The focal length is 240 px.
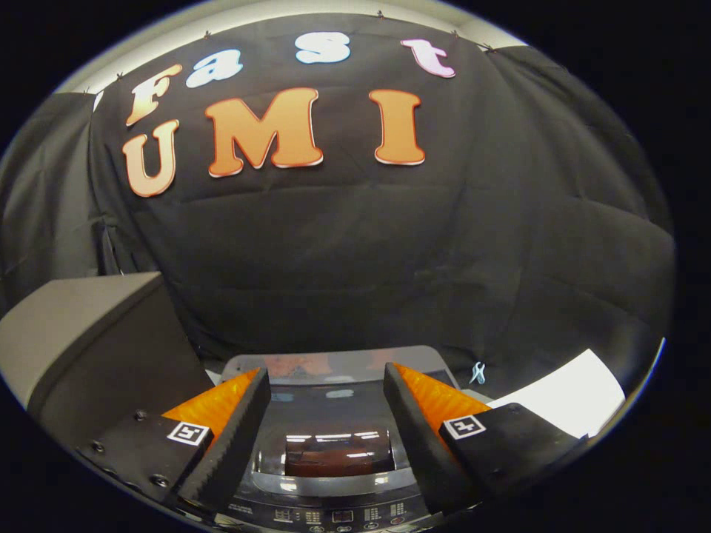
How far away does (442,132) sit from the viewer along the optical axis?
24.86 inches

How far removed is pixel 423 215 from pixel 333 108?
476 mm

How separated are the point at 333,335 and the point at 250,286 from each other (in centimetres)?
40.0

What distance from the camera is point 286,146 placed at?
0.62m

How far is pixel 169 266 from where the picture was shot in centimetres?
79.6

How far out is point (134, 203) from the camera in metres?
0.64

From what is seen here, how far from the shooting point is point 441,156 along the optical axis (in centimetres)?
66.4

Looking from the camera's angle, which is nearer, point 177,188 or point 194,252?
point 177,188

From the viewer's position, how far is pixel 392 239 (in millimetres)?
770

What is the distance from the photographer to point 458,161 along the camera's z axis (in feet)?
2.20

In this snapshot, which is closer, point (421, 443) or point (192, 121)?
point (421, 443)

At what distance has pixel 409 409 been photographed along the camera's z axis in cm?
9.3

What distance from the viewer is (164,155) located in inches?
22.42

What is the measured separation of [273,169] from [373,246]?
1.377ft

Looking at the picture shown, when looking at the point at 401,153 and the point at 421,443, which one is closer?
the point at 421,443

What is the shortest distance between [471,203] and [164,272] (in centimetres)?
125.7

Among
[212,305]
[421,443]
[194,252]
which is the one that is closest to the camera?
[421,443]

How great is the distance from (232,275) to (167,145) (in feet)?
2.07

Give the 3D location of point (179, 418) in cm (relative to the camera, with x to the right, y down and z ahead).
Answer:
(-7.5, 7.7, 6.4)

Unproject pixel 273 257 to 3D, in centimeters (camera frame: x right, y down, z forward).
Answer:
(-27.2, -3.4, 77.8)

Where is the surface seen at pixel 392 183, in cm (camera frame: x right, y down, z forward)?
(11.6, -28.9, 69.3)

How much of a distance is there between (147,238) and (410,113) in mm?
1117

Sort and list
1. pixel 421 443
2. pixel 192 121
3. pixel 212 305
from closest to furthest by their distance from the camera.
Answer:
pixel 421 443 < pixel 192 121 < pixel 212 305
